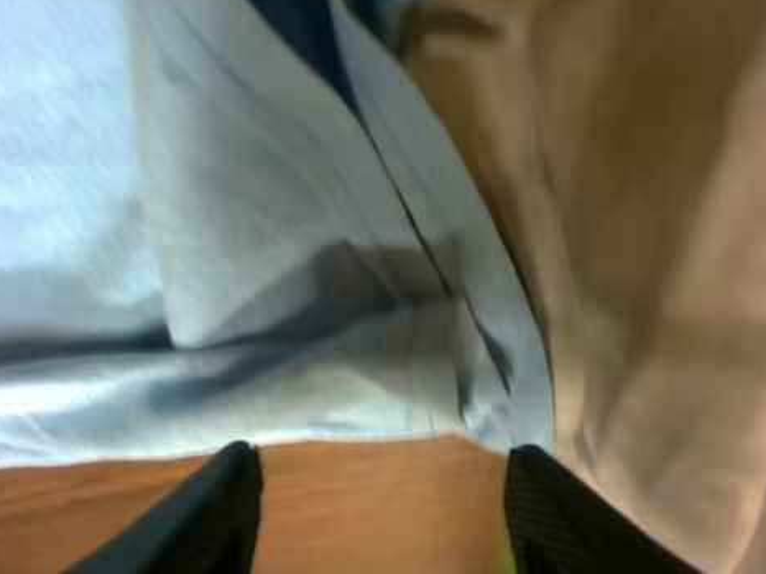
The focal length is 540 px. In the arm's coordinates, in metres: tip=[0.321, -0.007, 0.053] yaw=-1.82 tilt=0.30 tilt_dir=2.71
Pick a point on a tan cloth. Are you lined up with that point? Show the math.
Tan cloth: pixel (676, 114)
Going straight down, the gripper lands at: (392, 296)
Error right in the image ≈ 0.041 m
Error up in the image ≈ 0.055 m
Image right, in the arm's axes = (cos(yaw), sin(yaw)) = (cos(-1.82), sin(-1.82)) = (-0.247, -0.969)
Image up, in the arm's axes = (-sin(yaw), cos(yaw)) = (0.969, -0.247)
Move = error right × image right + error up × image up = 0.041 × (-0.247, -0.969) + 0.055 × (0.969, -0.247) = (0.043, -0.053) m
Target = tip + move = (0.321, -0.007) + (0.043, -0.053) = (0.364, -0.060) m
Distance to move = √(0.043² + (-0.053)²) = 0.068 m
Lined up (within 0.02 m)? 0.068 ≥ 0.02, so no
